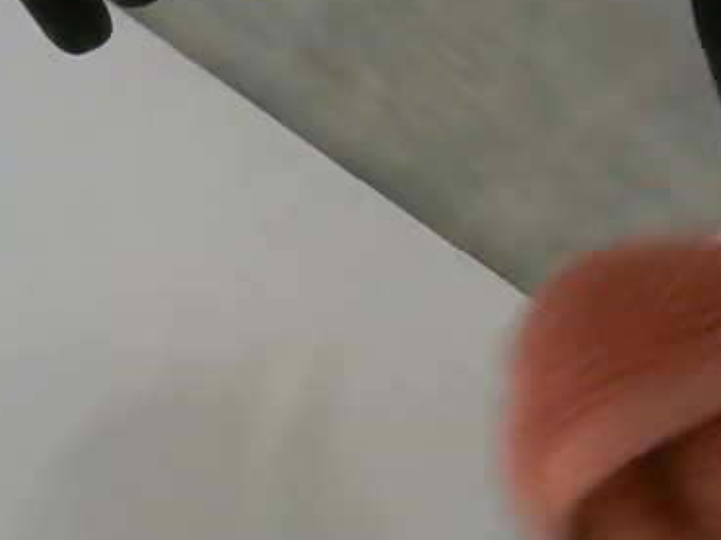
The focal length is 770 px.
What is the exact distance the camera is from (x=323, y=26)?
0.51 metres

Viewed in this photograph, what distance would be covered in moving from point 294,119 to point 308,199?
68mm

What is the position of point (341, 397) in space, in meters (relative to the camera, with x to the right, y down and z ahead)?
(-0.011, 0.072, 0.439)

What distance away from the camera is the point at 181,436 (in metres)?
0.38

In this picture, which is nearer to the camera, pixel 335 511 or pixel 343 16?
pixel 335 511

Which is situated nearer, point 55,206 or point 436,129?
point 55,206

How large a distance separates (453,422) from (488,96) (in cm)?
21.8

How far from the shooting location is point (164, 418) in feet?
1.26

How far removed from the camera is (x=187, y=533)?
361mm

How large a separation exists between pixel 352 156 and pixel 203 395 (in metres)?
0.22

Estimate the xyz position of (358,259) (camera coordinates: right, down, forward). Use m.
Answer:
(-0.001, -0.007, 0.501)

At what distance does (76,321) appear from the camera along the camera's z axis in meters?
0.39

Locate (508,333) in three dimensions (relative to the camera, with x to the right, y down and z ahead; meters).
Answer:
(0.102, 0.043, 0.531)

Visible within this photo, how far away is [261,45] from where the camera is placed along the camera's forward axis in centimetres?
51.8

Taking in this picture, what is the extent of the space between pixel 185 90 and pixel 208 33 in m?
0.04

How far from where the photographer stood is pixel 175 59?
0.52 metres

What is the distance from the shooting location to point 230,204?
474mm

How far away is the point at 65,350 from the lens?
379 millimetres

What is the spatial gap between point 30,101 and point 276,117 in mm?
165

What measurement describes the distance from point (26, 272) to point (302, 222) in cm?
17.2

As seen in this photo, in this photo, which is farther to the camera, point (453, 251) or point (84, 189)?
point (453, 251)
